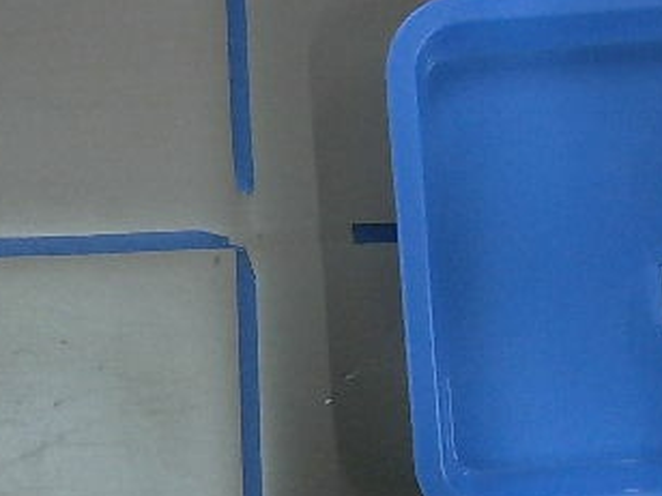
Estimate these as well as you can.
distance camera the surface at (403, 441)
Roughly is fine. Around 21 inches.
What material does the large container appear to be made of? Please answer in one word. Plastic
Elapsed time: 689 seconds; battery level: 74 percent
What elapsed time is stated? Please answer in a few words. 689 seconds
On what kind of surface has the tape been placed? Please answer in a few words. A flat grey surface
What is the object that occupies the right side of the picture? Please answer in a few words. A blue plastic tray
